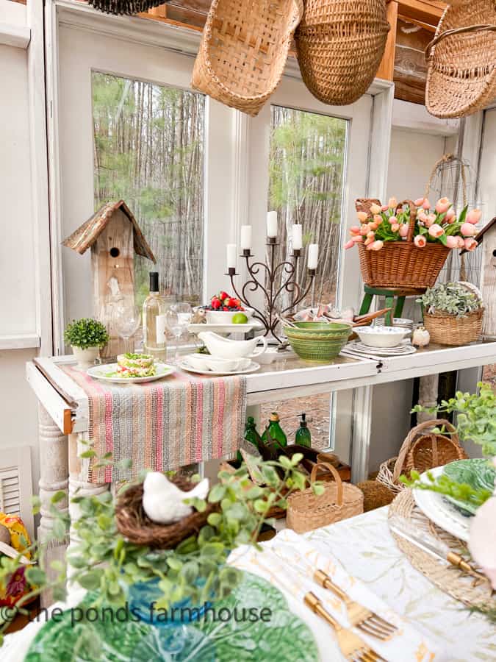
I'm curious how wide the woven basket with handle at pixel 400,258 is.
approx. 0.31 meters
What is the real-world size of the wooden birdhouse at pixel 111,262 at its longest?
approx. 0.48 meters
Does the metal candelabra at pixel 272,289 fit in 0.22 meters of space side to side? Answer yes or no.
no
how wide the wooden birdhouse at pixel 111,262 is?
approx. 0.29 meters
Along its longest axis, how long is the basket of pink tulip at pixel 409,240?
approx. 0.47 meters
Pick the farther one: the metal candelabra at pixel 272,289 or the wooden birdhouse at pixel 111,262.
the metal candelabra
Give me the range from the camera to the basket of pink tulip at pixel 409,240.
approx. 2.75 meters
